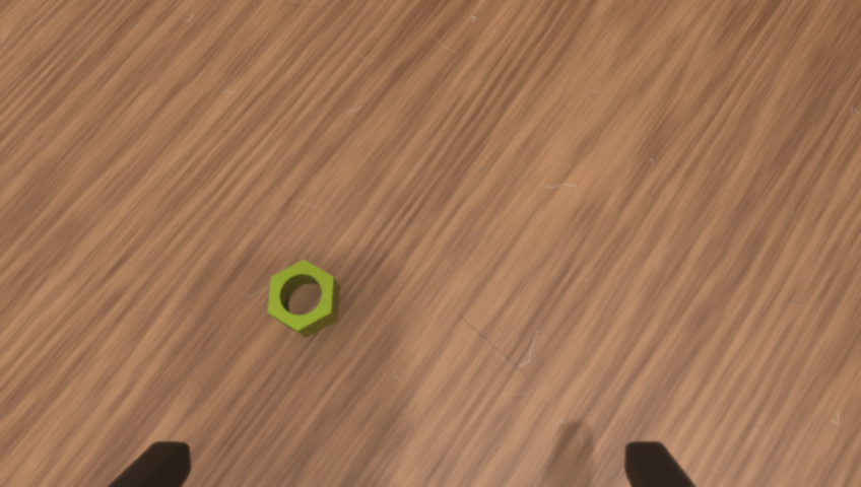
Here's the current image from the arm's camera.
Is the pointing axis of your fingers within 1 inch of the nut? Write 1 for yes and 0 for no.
0
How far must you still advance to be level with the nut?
That'd be 2.3 inches.
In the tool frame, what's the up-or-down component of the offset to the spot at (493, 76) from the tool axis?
2.9 inches up relative to the gripper axis.
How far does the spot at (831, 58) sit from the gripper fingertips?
6.3 inches away.
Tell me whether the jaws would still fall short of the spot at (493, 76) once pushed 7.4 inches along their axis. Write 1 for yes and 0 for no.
0
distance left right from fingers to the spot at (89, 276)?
For the spot at (89, 276): 3.5 inches left.
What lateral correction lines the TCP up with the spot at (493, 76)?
About 0.8 inches right.
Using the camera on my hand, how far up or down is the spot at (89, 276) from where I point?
I'd say 0.8 inches up.
